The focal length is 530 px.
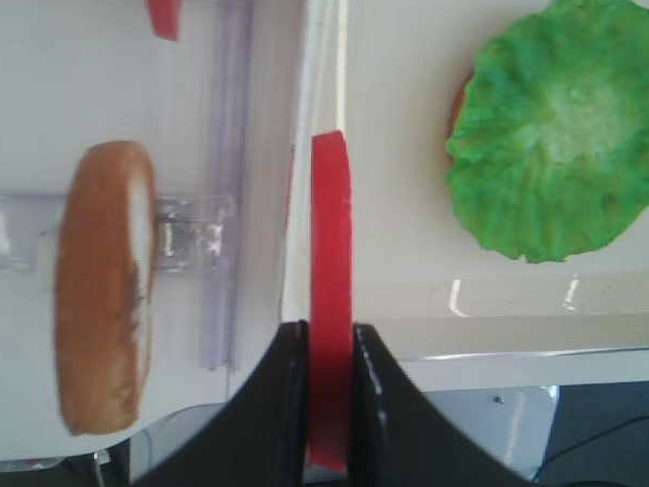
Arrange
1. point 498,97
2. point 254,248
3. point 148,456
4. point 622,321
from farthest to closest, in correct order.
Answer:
point 622,321 > point 148,456 > point 254,248 > point 498,97

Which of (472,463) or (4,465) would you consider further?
(4,465)

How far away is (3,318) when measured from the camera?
230 millimetres

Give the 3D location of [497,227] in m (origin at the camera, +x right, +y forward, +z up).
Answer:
(0.080, 0.244, 0.008)

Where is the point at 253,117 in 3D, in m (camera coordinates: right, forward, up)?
(-0.031, 0.226, 0.054)

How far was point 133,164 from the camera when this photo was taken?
0.161 m

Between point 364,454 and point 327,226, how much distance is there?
0.041 meters

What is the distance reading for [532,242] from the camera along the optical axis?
0.251 metres

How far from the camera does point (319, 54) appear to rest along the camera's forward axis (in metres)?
0.224

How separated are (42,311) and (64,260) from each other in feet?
0.366

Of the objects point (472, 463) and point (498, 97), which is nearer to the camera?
point (472, 463)

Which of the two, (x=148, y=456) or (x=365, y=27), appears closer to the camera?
(x=365, y=27)

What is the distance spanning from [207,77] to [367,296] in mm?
128

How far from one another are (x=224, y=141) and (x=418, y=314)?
5.21 inches

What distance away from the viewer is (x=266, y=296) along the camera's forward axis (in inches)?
10.03

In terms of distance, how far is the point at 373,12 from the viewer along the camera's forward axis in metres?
0.224

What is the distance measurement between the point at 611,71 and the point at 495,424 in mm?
202

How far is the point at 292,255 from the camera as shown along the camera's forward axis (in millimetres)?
249

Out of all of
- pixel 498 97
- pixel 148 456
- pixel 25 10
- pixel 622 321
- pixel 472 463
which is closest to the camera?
pixel 472 463

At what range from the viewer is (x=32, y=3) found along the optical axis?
0.648ft

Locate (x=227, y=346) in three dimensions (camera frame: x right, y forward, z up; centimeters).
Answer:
(-4.7, 25.9, -5.0)

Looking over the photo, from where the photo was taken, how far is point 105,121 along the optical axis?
0.215 m

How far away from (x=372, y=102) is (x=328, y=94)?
2.0 cm
